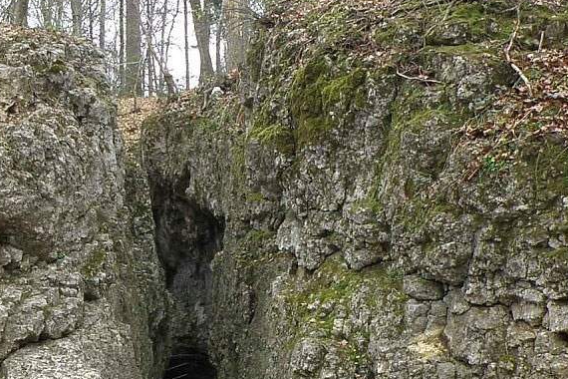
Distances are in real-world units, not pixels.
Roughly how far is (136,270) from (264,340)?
98.5 inches

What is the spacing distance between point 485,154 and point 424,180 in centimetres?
85

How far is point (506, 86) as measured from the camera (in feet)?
29.1

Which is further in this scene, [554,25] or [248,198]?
[248,198]

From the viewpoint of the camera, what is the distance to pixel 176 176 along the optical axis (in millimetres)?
15259

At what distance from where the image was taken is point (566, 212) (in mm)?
7740

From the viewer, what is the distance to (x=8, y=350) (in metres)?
8.58

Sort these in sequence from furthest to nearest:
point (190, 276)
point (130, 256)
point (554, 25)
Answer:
1. point (190, 276)
2. point (130, 256)
3. point (554, 25)

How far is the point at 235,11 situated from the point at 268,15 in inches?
73.4

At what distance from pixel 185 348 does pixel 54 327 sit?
6.29 meters

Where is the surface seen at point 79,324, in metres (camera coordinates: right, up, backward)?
(-2.57, -1.69, -9.23)

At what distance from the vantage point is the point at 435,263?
8.43m

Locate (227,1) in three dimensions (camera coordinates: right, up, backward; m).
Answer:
(-1.22, 4.04, -15.84)

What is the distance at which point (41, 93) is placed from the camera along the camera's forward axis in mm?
10693

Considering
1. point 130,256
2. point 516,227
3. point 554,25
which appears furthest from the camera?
point 130,256

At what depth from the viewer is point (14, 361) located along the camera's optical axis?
853cm

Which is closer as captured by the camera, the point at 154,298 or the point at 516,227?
the point at 516,227

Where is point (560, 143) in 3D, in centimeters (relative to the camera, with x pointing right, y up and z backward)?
(294, 50, -804)

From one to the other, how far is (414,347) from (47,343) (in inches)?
170

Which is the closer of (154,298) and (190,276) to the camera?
(154,298)

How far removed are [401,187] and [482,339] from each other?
83.2 inches

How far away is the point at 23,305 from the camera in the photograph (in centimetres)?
888

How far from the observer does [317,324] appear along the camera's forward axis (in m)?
9.25
